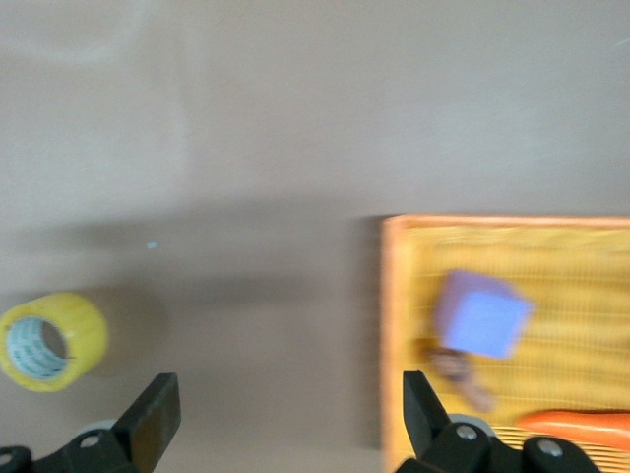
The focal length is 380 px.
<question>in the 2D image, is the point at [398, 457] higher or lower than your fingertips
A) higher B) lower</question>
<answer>B)</answer>
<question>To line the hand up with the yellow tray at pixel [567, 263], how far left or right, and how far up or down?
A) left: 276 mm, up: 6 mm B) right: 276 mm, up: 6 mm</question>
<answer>B)</answer>
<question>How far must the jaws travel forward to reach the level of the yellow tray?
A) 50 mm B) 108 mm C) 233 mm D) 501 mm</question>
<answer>C)</answer>
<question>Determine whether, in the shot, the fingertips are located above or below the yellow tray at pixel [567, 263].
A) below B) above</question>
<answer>A)</answer>
